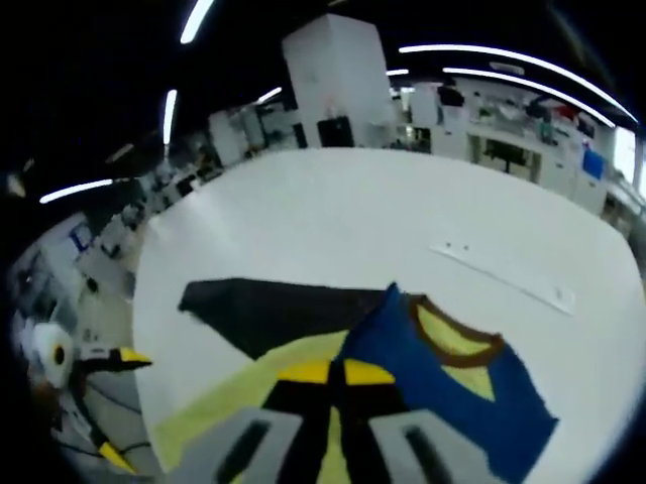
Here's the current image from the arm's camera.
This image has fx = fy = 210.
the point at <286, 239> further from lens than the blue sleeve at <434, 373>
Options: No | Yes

Yes

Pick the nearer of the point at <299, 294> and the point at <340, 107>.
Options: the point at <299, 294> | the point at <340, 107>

the point at <299, 294>

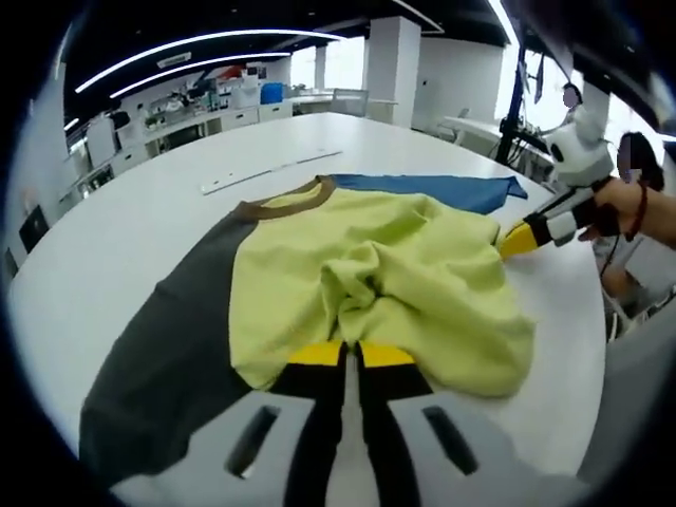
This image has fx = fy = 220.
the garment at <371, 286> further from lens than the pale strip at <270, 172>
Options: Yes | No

No

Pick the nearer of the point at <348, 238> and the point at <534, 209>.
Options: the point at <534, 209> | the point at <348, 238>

the point at <348, 238>

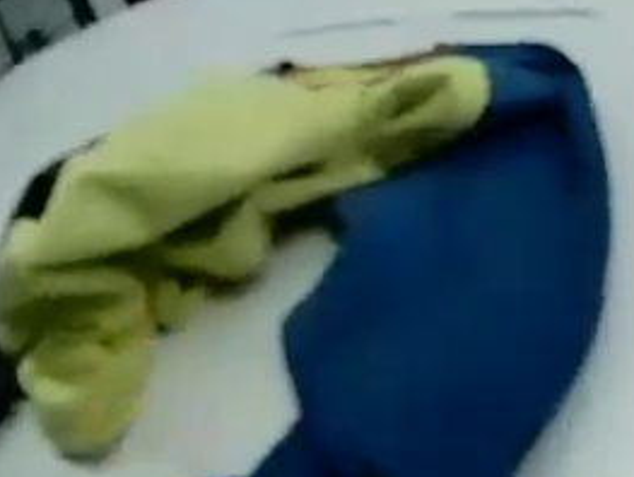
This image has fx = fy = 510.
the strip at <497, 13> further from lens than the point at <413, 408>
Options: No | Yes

Yes

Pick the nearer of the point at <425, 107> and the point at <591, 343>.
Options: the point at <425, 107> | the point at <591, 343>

the point at <591, 343>

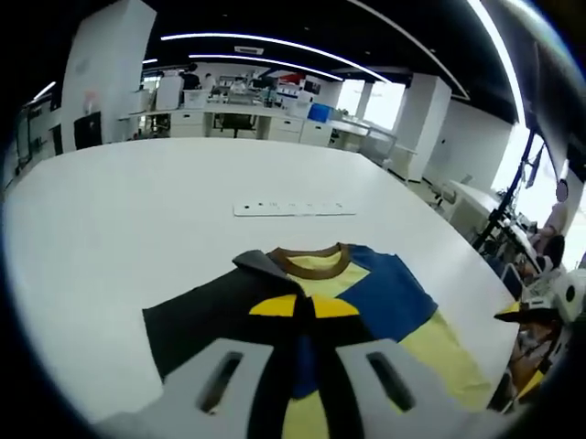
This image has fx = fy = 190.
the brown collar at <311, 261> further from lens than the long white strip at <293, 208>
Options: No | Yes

No

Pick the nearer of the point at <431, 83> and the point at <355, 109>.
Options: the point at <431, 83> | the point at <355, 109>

the point at <431, 83>

